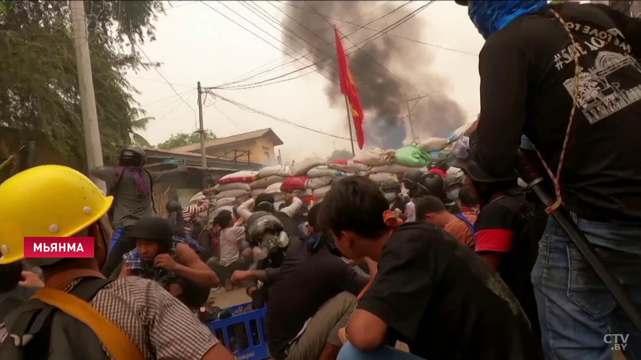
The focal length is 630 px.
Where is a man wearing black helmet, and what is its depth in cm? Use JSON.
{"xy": [505, 232], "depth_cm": 263.7}
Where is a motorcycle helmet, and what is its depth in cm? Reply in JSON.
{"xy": [154, 230], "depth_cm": 352.2}
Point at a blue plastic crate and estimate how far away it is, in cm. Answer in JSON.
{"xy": [243, 333], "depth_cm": 404.3}
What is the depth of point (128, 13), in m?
5.658
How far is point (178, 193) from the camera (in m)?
5.579
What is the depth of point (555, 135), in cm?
222.7
